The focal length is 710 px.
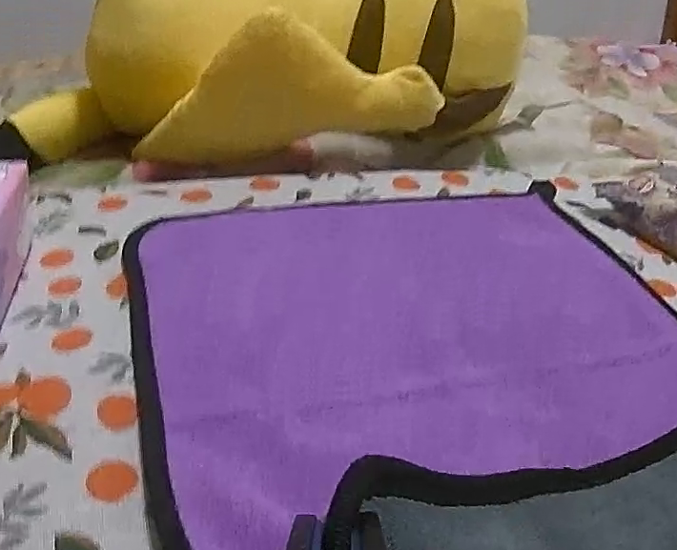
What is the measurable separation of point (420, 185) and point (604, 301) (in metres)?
0.177

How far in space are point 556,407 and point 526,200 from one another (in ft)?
0.759

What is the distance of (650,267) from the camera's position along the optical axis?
17.30 inches

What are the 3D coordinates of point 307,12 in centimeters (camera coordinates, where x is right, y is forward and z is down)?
(-2.5, 54.0, -21.0)

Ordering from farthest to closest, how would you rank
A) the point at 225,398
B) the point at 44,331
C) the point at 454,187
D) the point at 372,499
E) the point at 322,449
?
1. the point at 454,187
2. the point at 44,331
3. the point at 225,398
4. the point at 322,449
5. the point at 372,499

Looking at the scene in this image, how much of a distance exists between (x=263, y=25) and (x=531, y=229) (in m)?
0.224

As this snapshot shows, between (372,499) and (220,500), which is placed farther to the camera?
(220,500)

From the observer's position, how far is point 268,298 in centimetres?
36.0

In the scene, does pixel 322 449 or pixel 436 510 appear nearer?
pixel 436 510

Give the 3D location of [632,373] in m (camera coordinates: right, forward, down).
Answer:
(0.146, 0.329, 0.046)

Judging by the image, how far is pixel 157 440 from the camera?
0.872 feet

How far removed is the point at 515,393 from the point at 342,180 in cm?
25.0

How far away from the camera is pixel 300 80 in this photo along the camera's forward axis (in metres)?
0.492

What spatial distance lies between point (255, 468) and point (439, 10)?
17.41 inches

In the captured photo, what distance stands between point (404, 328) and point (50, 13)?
4.742 feet

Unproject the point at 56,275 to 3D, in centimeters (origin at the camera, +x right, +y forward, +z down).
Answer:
(-15.8, 37.8, -0.3)

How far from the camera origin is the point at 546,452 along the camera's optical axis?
0.908 ft

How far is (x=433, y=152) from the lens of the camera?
0.636m

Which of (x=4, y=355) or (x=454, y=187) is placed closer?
(x=4, y=355)

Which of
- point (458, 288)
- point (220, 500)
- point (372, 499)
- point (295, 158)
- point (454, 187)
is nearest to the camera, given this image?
point (372, 499)

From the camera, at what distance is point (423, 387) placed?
1.009 feet

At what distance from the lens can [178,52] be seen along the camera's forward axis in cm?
50.9

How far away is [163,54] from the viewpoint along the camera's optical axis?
0.512 metres
